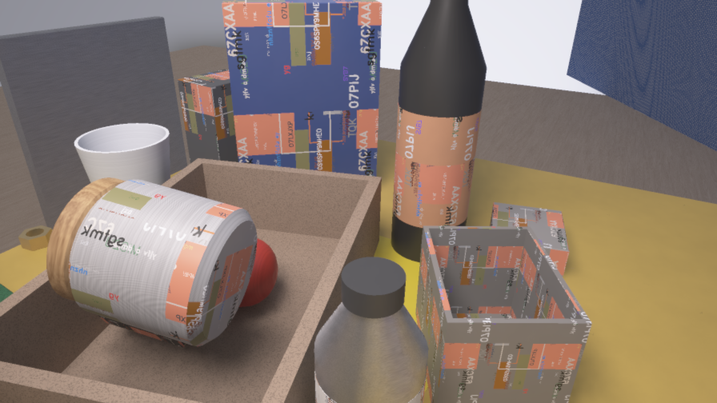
> what is distance of the bottle at (370,340) to the camera
In cm, please. A rough figure will do. Don't use digits.
twenty-two centimetres
> So how far away from us is the point at (426,15) in this picture? In cm, please. A rough figure will do. Don't use digits.
forty-one centimetres
> How far does the nut at (35,237) lie from the point of view of this shot? In cm, please. A rough figure will do. Don't use digits.
forty-nine centimetres
> distance camera the point at (473,252)
In cm, please. A rough figure will do. Don't use digits.
thirty-nine centimetres
> distance camera the box at (306,82)
In cm, please. A rough figure will do. Don't use digits.
fifty-five centimetres
